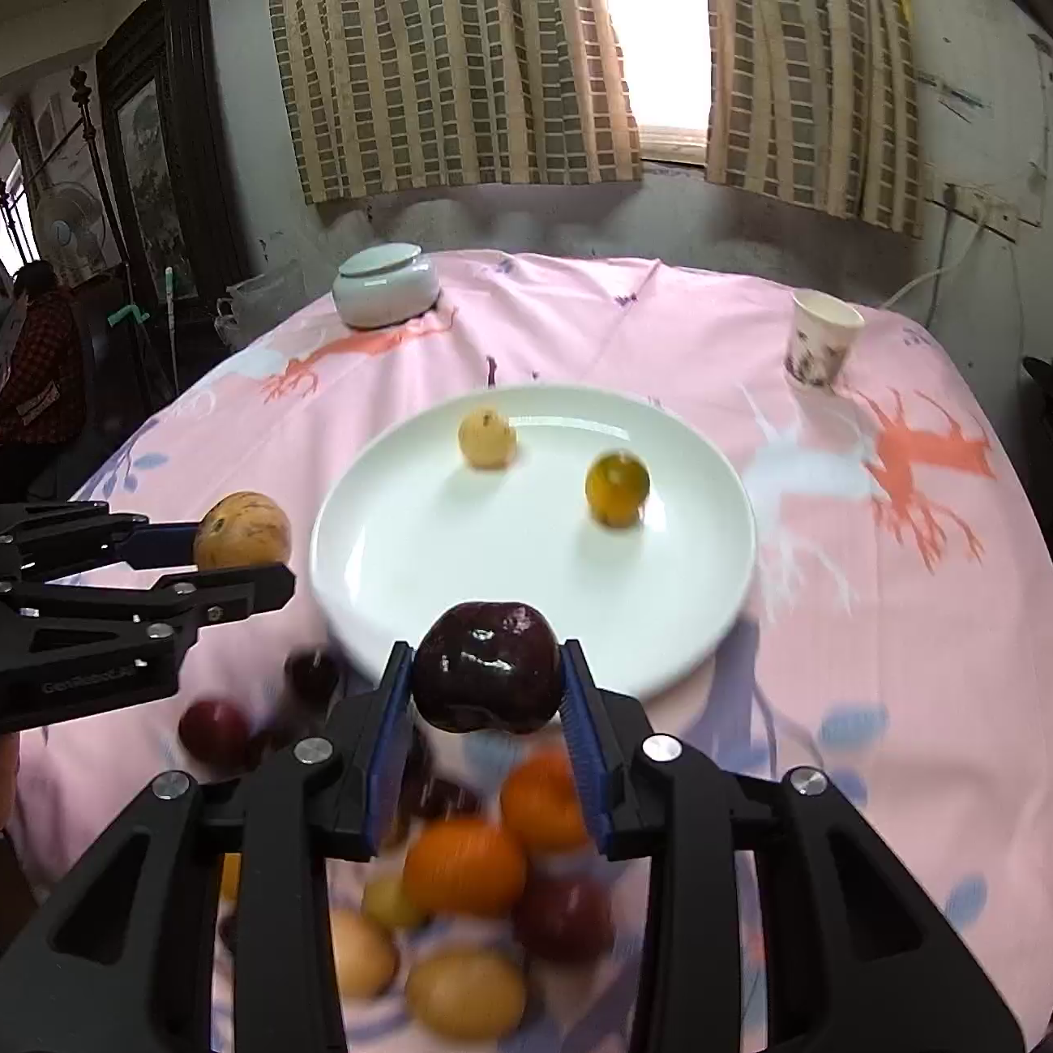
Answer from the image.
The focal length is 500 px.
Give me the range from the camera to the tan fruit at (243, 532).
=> Looks like 16.6 centimeters.
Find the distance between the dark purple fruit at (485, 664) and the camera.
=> The dark purple fruit at (485, 664) sits about 10.3 centimeters away.
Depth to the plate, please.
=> Looks like 28.7 centimeters.
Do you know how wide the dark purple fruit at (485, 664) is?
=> About 3.2 centimeters.
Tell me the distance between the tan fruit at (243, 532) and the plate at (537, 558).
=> Straight line: 16.9 centimeters.
